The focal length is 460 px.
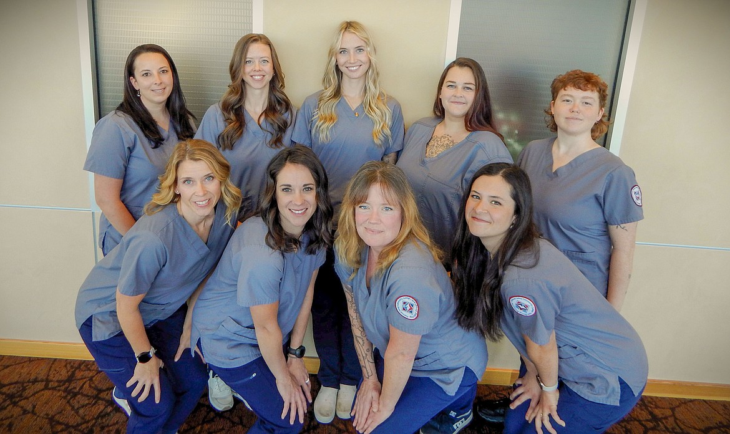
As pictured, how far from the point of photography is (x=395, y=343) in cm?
155

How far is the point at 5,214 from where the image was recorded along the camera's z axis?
242cm

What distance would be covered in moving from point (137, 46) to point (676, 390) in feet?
10.9

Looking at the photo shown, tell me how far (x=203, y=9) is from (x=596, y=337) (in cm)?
221

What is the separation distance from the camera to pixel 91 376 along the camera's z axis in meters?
2.38

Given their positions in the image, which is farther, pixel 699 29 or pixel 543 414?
pixel 699 29

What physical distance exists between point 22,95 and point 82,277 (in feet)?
3.23

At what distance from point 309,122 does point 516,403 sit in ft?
4.82

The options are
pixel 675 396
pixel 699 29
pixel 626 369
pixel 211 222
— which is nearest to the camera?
pixel 626 369

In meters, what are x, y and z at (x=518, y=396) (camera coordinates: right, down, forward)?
(0.59, 0.70, 1.77)

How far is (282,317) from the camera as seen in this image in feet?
5.98

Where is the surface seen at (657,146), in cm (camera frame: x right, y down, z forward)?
(146, -35, 227)

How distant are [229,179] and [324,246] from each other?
51cm

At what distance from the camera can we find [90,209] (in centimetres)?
242

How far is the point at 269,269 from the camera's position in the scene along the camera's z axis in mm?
1620

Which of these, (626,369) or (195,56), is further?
(195,56)

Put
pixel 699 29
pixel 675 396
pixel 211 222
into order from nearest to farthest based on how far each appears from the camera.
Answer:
pixel 211 222 < pixel 699 29 < pixel 675 396

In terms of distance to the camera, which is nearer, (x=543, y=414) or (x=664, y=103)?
(x=543, y=414)

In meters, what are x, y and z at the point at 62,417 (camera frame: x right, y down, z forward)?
(-1.37, 0.91, 2.06)

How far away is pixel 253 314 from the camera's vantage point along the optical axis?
5.43ft

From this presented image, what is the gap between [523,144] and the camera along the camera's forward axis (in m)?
2.36

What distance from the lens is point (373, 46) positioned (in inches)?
81.7

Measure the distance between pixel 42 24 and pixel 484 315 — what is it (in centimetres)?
243
